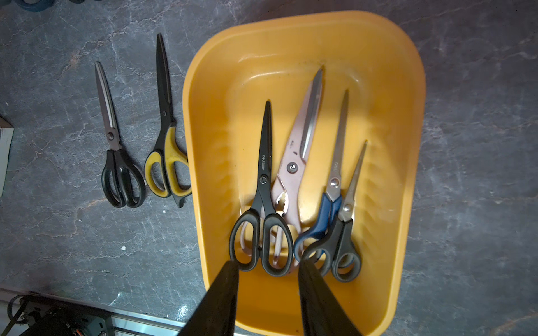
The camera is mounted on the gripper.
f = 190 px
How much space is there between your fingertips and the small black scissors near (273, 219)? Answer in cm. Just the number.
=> 10.9
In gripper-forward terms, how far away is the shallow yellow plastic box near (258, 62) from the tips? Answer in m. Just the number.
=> 0.135
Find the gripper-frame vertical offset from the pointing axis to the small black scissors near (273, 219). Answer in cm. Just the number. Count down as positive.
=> 5.2
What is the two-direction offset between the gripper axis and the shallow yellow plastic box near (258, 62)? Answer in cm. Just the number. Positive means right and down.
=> -0.8, -9.0
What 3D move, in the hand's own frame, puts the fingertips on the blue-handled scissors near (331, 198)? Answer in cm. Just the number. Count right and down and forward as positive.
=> 6.8, 3.0, 10.1
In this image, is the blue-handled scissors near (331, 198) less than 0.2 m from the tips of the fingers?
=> Yes.
